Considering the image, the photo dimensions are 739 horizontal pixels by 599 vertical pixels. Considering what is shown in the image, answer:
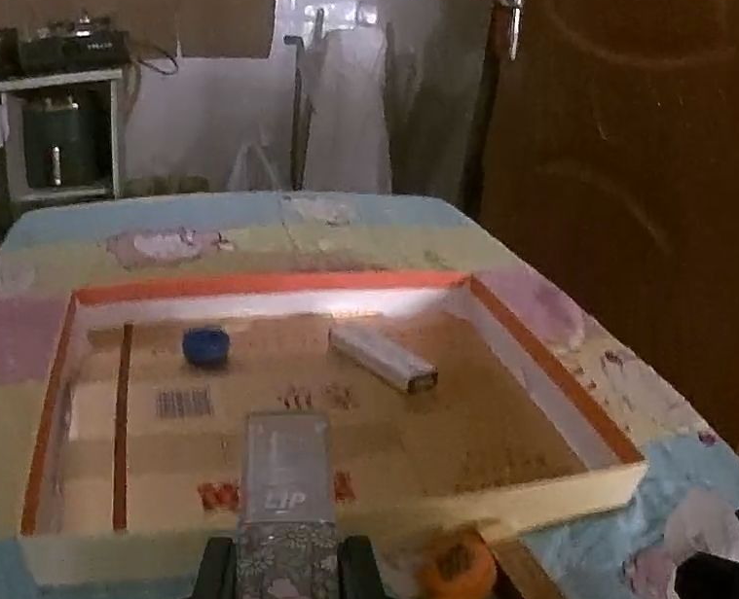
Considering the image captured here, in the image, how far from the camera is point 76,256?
0.511 m

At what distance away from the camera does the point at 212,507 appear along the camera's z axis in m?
0.257

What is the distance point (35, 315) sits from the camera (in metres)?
0.398

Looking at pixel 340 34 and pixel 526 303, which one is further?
pixel 340 34

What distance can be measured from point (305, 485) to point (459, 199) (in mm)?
1409

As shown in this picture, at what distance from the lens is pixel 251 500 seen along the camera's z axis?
0.368 feet

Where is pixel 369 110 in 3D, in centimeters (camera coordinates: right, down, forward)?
(1.0, -50.1, 152.6)

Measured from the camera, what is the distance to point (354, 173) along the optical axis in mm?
1585

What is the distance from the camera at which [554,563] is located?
251 millimetres

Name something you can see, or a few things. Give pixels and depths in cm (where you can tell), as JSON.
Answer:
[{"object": "pale rectangular stick", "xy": [382, 354], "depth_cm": 37.1}, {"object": "shallow cardboard tray", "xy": [349, 494]}, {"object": "small wooden block", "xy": [532, 578], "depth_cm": 22.4}, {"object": "orange lid", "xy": [459, 578], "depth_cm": 22.0}, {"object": "blue cap", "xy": [205, 343], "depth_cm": 35.7}, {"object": "slim floral lip-product box", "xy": [284, 596], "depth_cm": 9.8}]

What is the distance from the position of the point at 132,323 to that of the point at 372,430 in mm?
191

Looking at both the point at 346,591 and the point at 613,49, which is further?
the point at 613,49

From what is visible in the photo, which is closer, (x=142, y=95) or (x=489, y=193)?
(x=489, y=193)

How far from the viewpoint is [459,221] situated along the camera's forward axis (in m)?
0.718

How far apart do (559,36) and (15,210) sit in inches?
60.53

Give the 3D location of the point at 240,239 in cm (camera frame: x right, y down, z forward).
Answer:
(-12.3, -5.9, 56.7)

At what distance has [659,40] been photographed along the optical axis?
2.386 feet

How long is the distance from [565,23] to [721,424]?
0.710 metres
